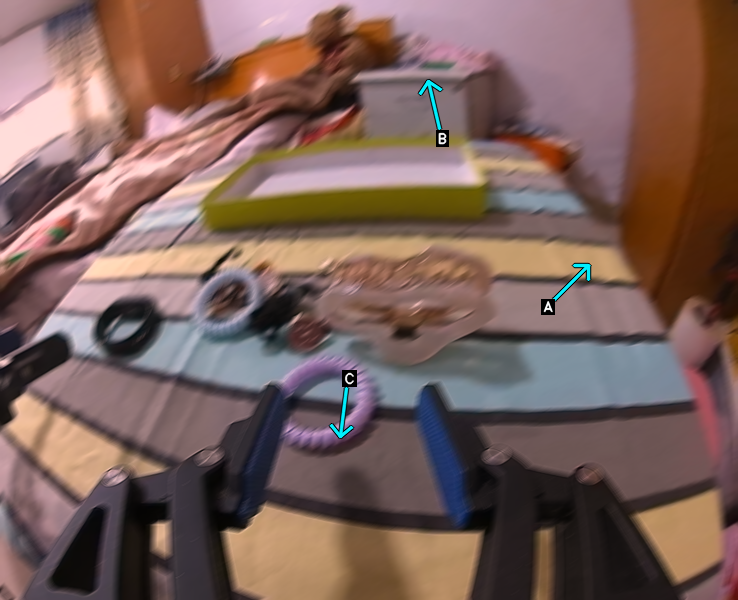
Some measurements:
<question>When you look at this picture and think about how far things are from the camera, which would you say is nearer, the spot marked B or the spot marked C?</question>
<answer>The spot marked C</answer>
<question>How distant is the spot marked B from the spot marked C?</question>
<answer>42.1 in</answer>
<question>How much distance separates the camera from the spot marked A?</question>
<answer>8.4 in</answer>
